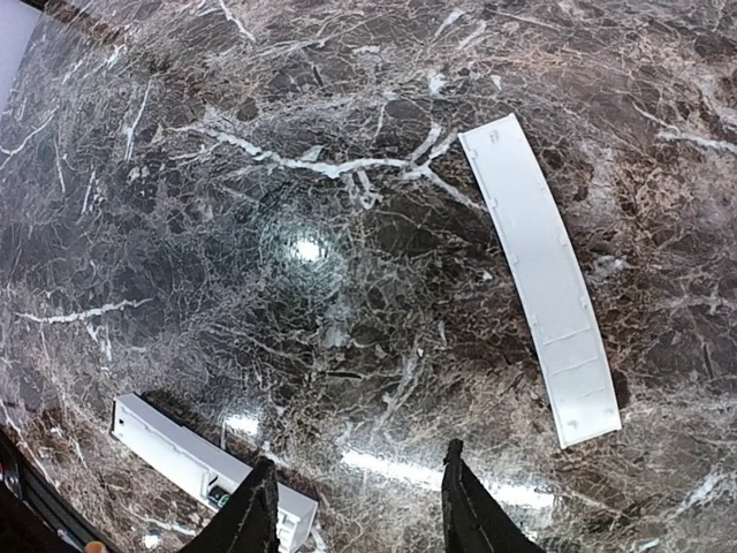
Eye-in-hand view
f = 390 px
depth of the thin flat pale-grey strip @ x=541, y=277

Roughly 156 mm.

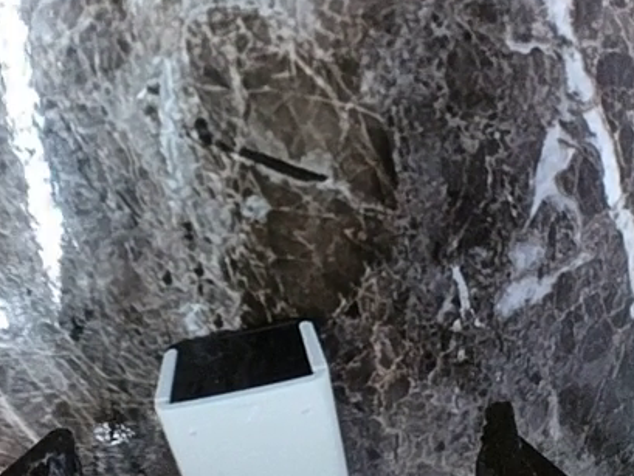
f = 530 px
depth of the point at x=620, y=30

Roughly 103 mm.

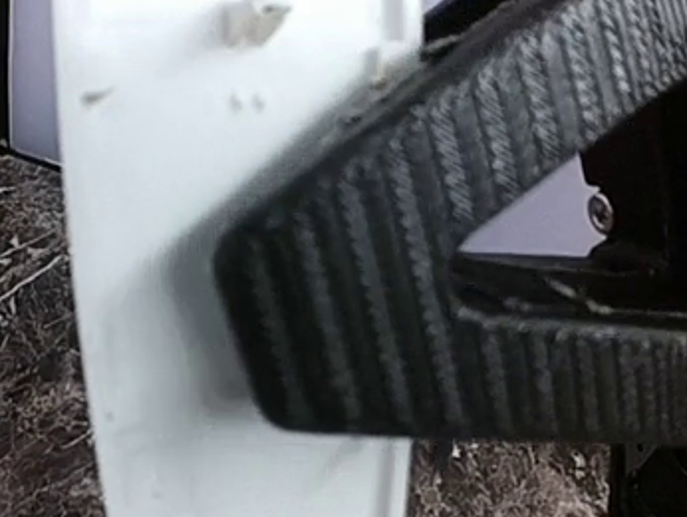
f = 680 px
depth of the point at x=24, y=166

Roughly 654 mm.

